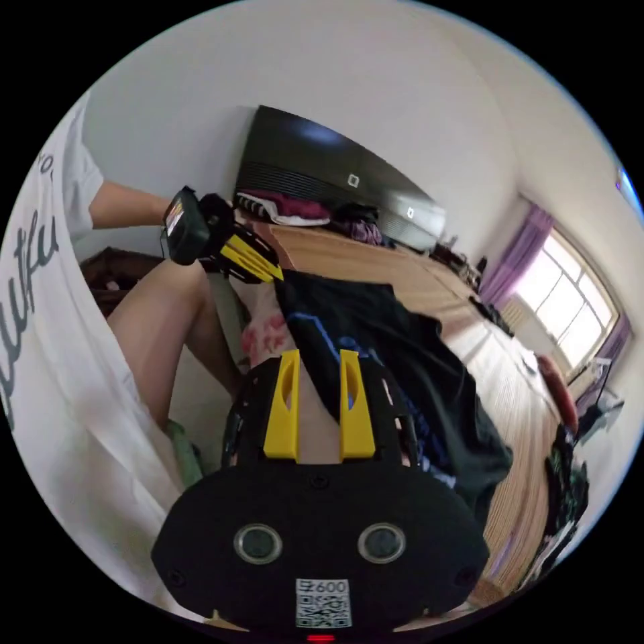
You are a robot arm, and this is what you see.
The depth at point [311, 193] is 1.197 meters.
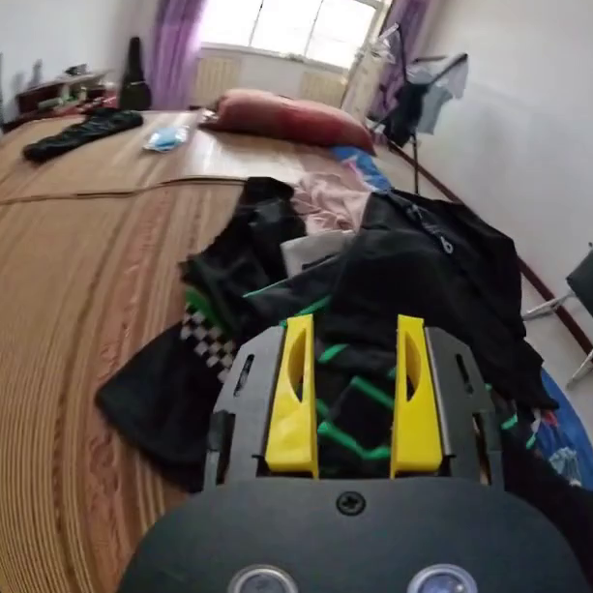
The depth at point [455, 502] is 0.038 meters.
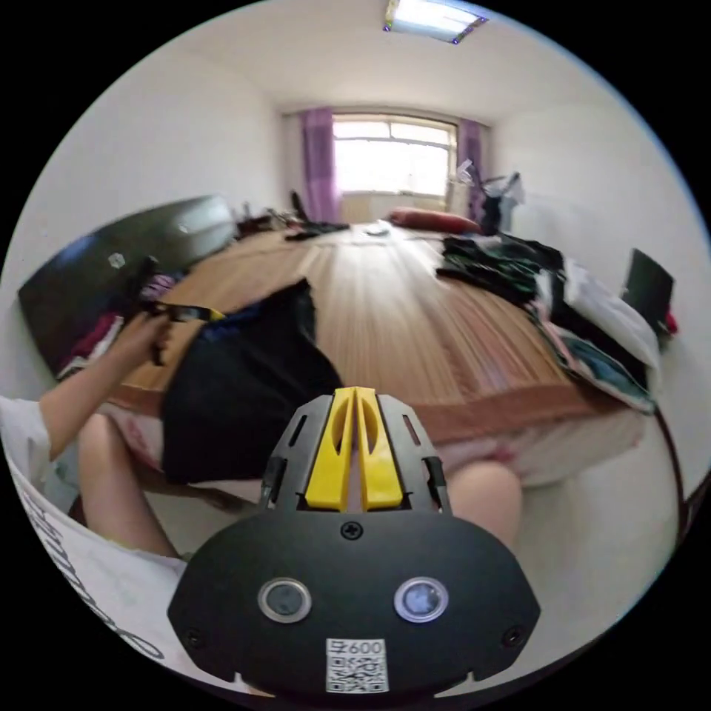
The depth at point [351, 266] is 0.925 meters.
